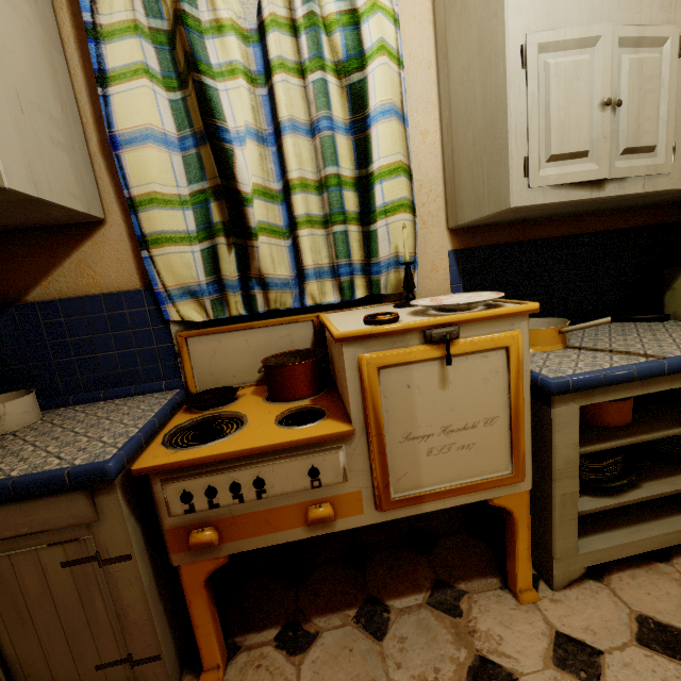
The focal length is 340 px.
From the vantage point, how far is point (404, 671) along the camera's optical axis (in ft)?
3.43

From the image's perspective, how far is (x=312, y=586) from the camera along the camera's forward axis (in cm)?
137

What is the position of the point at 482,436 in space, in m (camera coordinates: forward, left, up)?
(1.06, -0.44, -0.30)

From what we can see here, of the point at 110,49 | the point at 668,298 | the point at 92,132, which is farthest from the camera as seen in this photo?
the point at 668,298

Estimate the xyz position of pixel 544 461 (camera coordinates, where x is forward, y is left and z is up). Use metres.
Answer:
(1.17, -0.70, -0.41)

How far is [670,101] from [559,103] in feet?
1.36

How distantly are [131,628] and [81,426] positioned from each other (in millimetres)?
644

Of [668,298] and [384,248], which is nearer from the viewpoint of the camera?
[384,248]

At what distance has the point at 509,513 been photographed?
119 centimetres

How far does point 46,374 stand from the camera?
143 cm

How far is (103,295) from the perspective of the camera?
140cm

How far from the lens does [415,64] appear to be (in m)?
1.44

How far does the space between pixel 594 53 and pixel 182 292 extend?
163cm

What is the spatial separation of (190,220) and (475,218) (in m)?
1.15

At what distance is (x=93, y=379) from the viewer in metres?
1.46

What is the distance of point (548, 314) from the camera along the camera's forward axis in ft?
5.66

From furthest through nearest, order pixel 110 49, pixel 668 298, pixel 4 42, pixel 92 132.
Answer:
pixel 668 298, pixel 92 132, pixel 110 49, pixel 4 42

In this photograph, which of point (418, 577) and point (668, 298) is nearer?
point (418, 577)

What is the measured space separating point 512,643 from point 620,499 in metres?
0.64

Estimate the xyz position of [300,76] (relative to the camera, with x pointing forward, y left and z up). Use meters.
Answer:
(1.34, 0.16, 1.04)

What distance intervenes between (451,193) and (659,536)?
61.1 inches

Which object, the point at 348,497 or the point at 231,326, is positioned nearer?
the point at 348,497

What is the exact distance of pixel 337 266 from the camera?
1.47 m
